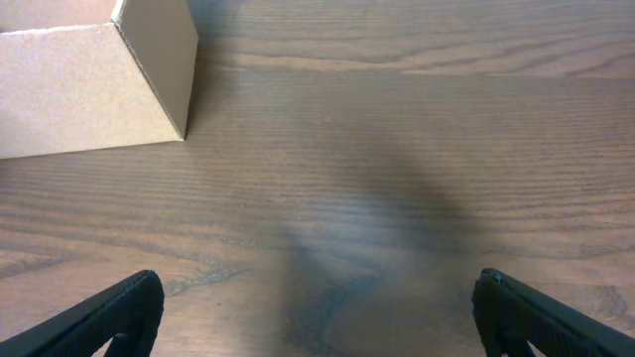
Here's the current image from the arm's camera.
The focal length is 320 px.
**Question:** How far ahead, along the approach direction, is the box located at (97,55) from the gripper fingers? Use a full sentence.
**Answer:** The forward offset of the box located at (97,55) from the gripper's fingertips along the gripper's axis is 119 millimetres.

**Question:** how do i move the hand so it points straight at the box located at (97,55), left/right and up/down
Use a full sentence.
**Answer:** The horizontal and vertical correction to target the box located at (97,55) is 123 millimetres left and 59 millimetres up.

